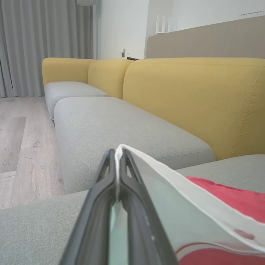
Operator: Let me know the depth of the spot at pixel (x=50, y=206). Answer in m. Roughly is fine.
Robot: 0.32 meters
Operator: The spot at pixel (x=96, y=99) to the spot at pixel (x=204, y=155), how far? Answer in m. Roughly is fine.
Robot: 0.85 meters
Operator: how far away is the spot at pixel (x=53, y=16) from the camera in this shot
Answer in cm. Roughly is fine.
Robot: 287 centimeters
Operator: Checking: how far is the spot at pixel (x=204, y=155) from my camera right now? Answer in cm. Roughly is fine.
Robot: 70 centimeters
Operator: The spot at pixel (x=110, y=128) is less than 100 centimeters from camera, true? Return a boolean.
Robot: true
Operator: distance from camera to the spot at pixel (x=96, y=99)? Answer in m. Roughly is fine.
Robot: 1.28 meters
